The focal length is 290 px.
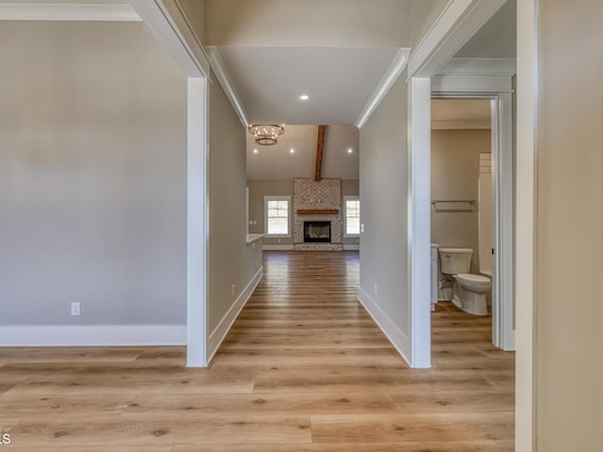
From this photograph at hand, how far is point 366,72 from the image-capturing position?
2646 mm

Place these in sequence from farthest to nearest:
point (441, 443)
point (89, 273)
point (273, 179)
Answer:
point (273, 179) > point (89, 273) > point (441, 443)

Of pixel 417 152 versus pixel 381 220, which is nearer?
pixel 417 152

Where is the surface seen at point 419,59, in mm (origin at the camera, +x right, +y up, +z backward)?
(839, 1180, -2091)

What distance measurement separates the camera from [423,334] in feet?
7.35

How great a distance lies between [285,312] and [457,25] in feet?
10.4

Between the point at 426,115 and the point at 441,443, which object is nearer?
the point at 441,443

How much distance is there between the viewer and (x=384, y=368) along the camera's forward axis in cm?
223

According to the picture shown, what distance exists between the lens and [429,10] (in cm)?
196

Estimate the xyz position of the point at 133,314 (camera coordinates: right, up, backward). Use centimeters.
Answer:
(-154, -81, -268)

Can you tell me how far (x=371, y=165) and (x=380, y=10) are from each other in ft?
5.17

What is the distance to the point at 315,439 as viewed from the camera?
1.50m

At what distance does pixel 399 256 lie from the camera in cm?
254

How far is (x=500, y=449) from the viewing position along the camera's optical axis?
56.6 inches

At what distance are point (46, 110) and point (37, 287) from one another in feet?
5.22

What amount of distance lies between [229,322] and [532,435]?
2573 millimetres

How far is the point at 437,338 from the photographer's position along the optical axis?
2820 millimetres

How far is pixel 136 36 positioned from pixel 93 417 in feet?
9.75

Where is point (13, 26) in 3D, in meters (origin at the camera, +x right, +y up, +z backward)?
(-2.55, 1.76, -2.61)

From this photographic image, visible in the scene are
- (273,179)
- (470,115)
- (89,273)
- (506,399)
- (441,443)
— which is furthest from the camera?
(273,179)

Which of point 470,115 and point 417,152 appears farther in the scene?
point 470,115

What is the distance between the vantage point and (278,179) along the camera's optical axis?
11.3 meters

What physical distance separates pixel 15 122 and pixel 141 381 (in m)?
2.55
